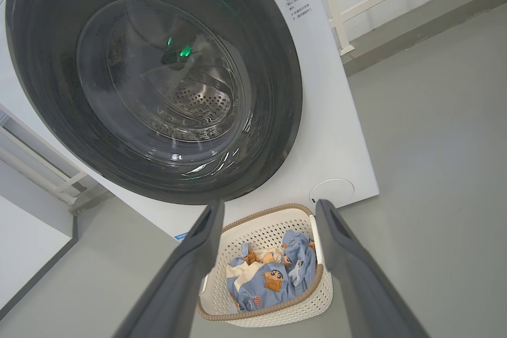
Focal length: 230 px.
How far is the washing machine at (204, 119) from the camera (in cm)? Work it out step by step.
Actual size ≈ 63.5 cm
Opposite edges: (15, 119), (358, 119)
Size in the image = 358 − 15 = 343 px
Distance = focal length × actual size / size in the image = 230 × 63.5 / 343 = 42.6 cm
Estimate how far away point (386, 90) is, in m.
0.858
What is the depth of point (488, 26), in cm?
81.4
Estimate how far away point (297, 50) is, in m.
0.347
